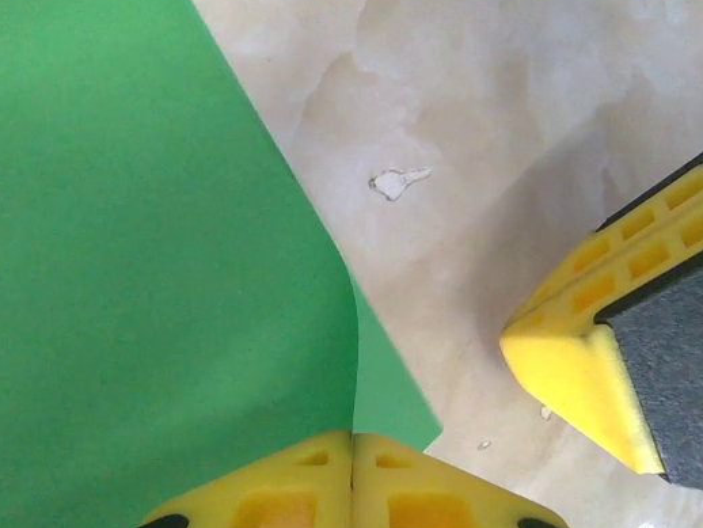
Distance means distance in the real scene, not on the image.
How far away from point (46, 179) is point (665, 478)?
125mm

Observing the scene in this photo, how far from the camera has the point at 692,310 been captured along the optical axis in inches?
3.29

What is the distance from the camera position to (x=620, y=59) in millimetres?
164

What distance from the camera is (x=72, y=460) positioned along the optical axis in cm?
9.3

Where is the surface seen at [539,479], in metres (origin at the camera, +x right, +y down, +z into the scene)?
(0.051, 0.059, 0.145)

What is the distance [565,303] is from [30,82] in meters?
0.109

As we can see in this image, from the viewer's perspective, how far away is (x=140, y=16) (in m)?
0.100

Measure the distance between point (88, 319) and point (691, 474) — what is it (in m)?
0.112

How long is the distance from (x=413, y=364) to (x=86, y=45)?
0.310 ft

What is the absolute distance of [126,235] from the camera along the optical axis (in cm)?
9.8

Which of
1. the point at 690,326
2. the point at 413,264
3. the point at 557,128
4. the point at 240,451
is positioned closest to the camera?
the point at 690,326

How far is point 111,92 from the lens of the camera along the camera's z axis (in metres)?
0.098

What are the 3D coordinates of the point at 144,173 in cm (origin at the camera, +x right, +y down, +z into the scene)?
(-3.9, -1.7, 10.0)

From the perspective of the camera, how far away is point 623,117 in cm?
16.4

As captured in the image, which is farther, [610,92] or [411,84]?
[610,92]

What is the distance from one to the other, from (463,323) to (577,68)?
0.274ft

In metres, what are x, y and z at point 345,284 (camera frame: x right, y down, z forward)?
(-0.001, 0.005, 0.119)

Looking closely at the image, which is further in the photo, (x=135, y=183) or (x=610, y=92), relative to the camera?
(x=610, y=92)

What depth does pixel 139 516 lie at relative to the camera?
0.098m

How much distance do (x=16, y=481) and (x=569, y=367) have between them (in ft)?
0.335

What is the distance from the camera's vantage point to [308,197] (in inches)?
4.54

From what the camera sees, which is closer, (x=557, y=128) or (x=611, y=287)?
(x=611, y=287)

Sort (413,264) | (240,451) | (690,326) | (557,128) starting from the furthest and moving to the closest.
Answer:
(557,128) > (413,264) > (240,451) > (690,326)
